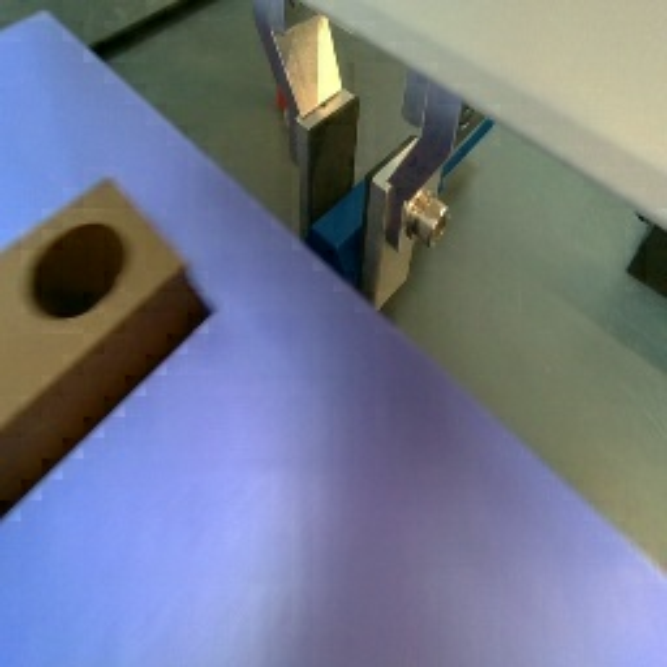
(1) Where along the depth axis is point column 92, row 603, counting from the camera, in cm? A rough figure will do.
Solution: Roughly 6 cm
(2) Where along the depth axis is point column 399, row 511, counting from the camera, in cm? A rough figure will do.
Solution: Roughly 7 cm
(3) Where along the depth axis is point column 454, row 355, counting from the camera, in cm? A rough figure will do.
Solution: Roughly 15 cm
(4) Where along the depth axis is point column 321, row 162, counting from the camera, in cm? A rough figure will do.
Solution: Roughly 14 cm
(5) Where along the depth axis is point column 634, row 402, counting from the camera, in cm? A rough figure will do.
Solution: Roughly 14 cm
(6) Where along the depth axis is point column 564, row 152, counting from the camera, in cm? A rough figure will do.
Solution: Roughly 6 cm
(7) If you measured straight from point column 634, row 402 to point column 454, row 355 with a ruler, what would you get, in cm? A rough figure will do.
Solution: Roughly 6 cm
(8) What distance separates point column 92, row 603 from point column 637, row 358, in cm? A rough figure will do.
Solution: Roughly 17 cm
